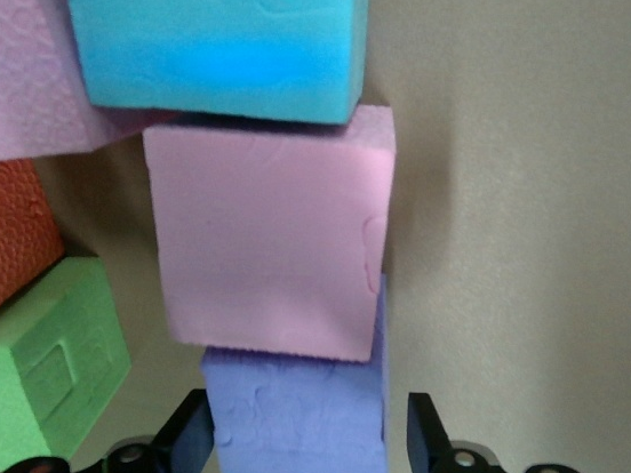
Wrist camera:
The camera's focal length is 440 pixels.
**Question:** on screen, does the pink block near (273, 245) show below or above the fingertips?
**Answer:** above

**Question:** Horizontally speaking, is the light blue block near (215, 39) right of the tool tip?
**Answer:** no

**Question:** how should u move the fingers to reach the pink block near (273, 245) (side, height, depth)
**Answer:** 0.2 in to the left, then 2.7 in up, then 1.8 in back

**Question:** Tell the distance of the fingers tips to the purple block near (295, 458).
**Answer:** 0.7 in

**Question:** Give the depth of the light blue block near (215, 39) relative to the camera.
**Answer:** 3.6 in

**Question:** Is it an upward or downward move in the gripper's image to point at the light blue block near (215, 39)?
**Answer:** up

